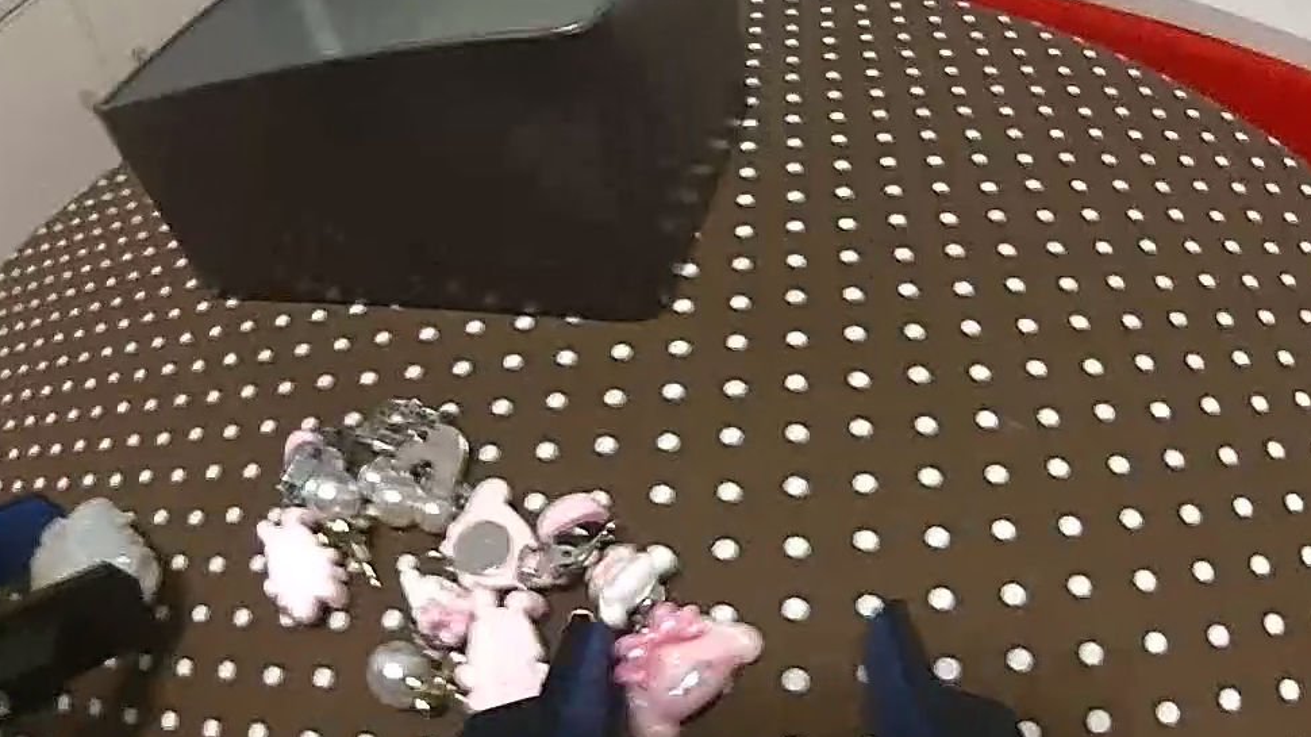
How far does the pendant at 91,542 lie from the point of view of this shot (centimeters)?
About 14.0 centimeters

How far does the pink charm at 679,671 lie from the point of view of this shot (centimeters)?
About 12.5 centimeters

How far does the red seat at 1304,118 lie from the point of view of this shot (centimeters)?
About 90.3 centimeters

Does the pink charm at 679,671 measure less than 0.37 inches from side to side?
No

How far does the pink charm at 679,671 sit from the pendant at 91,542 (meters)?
About 0.130 meters

